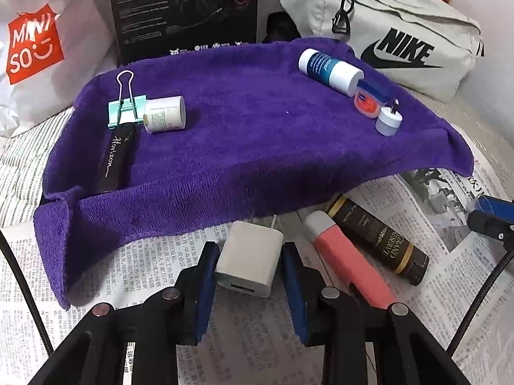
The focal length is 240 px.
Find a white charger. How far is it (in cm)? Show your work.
Pixel: (249, 255)
Edges: (221, 251), (277, 265)
Size in pixels = sqrt((277 - 221)^2 + (265 - 251)^2) = 58 px
Physical size: about 2.6 cm
Depth = focal length * physical size / size in pixels = 240 * 2.6 / 58 = 10.8 cm
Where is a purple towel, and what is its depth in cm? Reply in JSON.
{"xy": [269, 140], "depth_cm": 18.1}
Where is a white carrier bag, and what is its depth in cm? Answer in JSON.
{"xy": [394, 25], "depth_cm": 22.2}
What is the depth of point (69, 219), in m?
0.092
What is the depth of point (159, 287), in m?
0.113
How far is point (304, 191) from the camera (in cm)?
13.6
